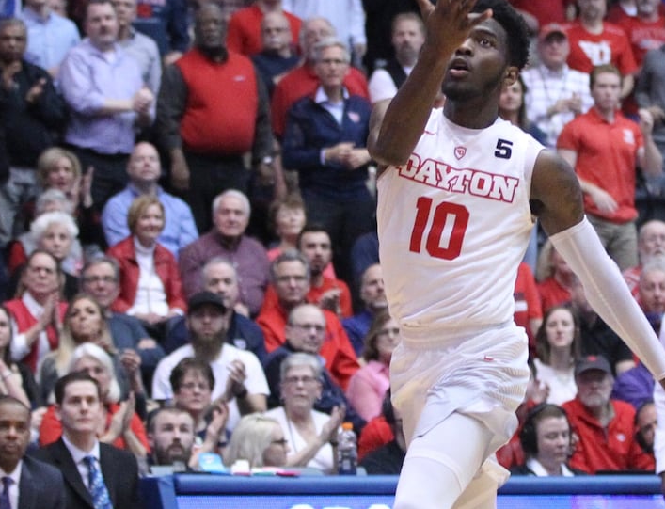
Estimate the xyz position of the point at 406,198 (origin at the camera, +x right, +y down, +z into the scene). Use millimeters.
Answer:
(270, -202, 7491)

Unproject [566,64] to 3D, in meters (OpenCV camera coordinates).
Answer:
(2.00, -1.62, 17.51)

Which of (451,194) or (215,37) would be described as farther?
(215,37)

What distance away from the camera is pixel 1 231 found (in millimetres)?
15275

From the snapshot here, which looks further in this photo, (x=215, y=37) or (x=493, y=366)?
(x=215, y=37)

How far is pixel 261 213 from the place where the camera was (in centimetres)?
1663

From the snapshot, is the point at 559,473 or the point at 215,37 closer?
the point at 559,473

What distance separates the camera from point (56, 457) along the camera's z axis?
1126 cm

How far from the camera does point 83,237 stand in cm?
1571

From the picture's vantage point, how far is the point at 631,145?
16.6 m

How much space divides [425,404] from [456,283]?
17.7 inches

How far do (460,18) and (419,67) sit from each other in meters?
0.23

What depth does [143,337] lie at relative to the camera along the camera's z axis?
46.1 ft

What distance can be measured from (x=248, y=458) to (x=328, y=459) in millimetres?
570

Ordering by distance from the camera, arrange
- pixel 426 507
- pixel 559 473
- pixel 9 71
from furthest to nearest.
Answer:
1. pixel 9 71
2. pixel 559 473
3. pixel 426 507

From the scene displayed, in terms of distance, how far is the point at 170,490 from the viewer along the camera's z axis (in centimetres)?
1107

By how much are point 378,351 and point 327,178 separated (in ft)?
8.48

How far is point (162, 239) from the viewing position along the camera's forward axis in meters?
15.3

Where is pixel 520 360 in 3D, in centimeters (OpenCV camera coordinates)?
(69, 39, 754)

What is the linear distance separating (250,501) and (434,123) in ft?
13.1

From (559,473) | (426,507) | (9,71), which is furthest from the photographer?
(9,71)

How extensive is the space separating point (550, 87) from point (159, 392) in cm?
527

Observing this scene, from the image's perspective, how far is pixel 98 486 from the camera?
11074mm
